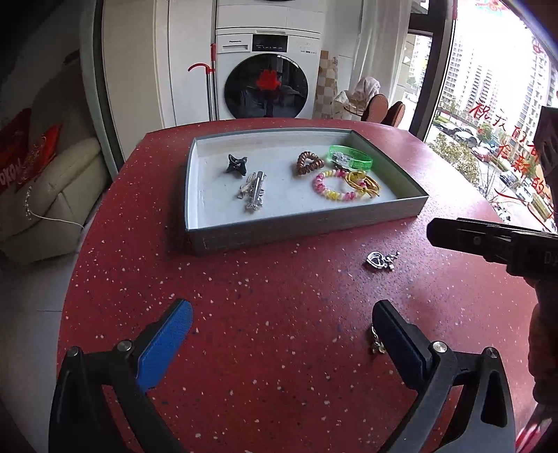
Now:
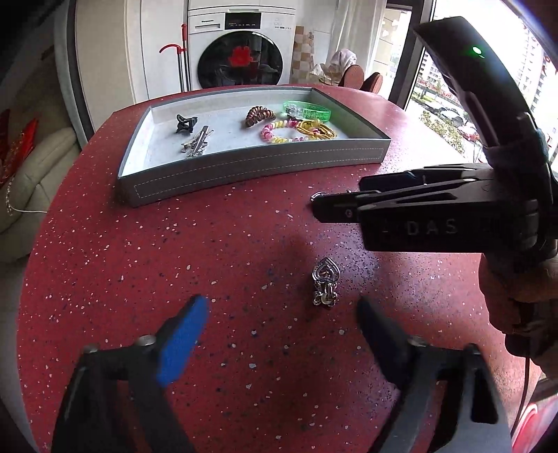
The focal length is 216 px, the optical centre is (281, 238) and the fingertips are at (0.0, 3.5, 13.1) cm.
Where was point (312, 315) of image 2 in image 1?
[371, 360]
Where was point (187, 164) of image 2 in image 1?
[256, 223]
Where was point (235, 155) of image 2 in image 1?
[300, 216]
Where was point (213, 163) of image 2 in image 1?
[280, 223]
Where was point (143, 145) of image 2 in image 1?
[195, 185]
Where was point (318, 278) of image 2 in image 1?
[375, 331]
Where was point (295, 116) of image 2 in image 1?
[341, 165]
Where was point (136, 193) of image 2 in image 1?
[203, 245]
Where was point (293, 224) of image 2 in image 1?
[353, 282]
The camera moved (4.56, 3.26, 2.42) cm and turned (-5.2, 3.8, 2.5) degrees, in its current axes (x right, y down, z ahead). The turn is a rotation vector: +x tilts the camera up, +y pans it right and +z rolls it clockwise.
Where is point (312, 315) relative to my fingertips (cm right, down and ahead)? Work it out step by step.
Match in image 1: (371, 360)
Lens distortion: too large to triangulate
Depth by eye ≈ 12.8 cm
Right of the camera ≈ 2.0 cm
Down from the camera ≈ 4.8 cm
Offset = (right, down, depth) - fingertips = (2.0, 4.8, 12.8) - (0.0, 3.5, 13.1) = (2.0, 1.3, -0.3) cm
If I closed now, would that point be between the fingertips? maybe
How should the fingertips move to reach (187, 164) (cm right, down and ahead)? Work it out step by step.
Match in image 1: (256, 223)
Lens distortion: too large to triangulate
Depth by eye ≈ 15.7 cm
Right of the camera ≈ -7.7 cm
Down from the camera ≈ -6.1 cm
Offset = (right, down, depth) - fingertips = (-7.7, -6.1, 15.7) - (0.0, 3.5, 13.1) = (-7.7, -9.6, 2.6) cm
If I closed now, would that point be between the fingertips? no
